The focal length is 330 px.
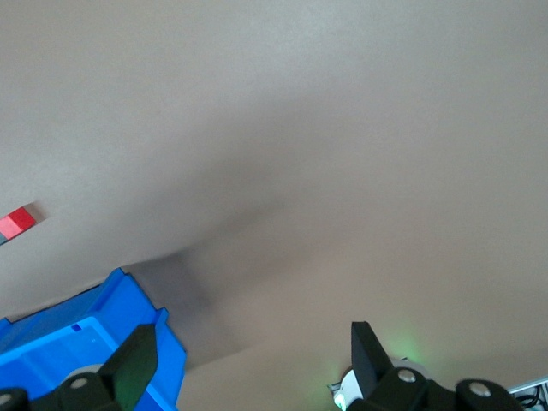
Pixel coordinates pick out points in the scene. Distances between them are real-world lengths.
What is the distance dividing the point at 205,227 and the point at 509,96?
1.778 feet

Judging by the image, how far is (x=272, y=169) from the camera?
55.7cm

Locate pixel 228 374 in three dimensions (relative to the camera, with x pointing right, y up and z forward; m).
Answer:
(-0.106, -0.372, 0.731)

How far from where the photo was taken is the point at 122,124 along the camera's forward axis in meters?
0.527

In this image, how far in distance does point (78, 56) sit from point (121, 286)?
1.247 ft

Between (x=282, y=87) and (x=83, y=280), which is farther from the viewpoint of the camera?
(x=83, y=280)

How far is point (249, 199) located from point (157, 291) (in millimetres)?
268

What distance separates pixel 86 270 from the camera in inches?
24.63

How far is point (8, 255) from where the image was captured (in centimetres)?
61.2

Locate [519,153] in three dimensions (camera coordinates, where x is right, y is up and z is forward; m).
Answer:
(0.409, 0.090, 0.551)

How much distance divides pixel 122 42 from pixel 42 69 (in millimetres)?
131

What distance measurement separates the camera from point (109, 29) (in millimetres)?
476

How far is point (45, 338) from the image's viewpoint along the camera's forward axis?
49.3 cm

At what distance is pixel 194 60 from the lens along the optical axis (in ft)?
1.619

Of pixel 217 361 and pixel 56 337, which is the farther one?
pixel 217 361

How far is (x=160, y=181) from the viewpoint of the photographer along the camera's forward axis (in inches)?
22.16

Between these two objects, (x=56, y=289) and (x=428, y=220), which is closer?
(x=428, y=220)
